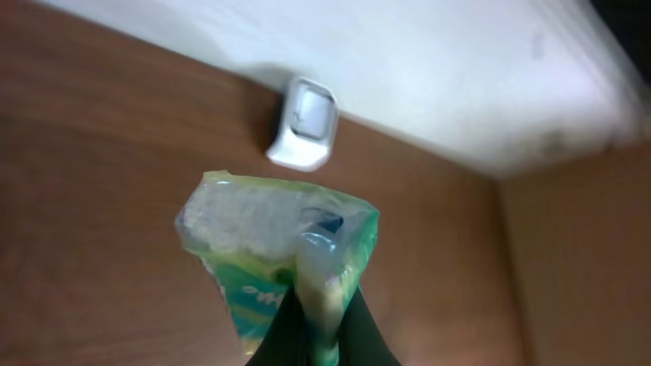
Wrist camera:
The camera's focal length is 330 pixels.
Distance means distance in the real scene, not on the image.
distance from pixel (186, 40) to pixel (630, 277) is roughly 42.9 inches
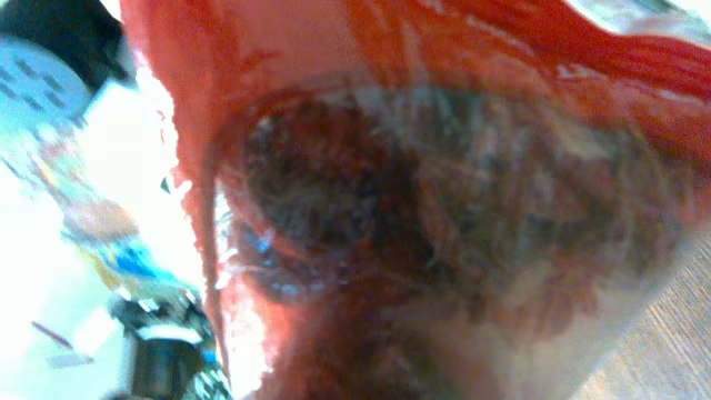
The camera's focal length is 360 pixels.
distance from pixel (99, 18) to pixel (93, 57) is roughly 1.3 inches
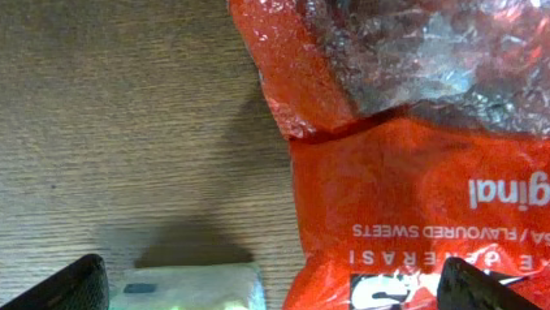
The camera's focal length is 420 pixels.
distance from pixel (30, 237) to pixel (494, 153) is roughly 6.5 inches
